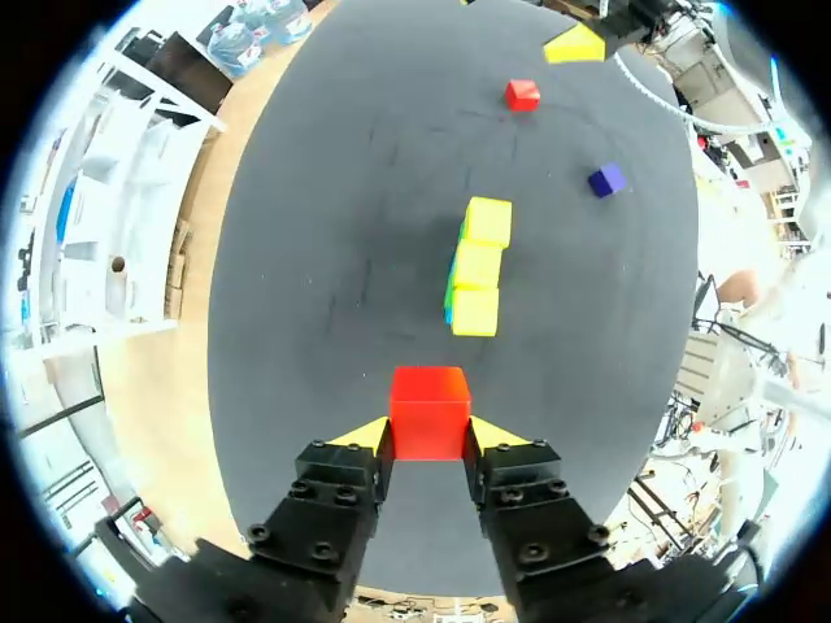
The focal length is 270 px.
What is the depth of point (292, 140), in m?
0.258
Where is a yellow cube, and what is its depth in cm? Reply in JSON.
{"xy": [474, 305], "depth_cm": 18.6}
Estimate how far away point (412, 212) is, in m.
0.268
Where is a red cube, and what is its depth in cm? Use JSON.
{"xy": [429, 396], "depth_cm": 10.2}
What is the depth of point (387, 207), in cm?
26.7
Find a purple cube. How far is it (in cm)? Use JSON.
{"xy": [607, 181], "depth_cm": 22.9}
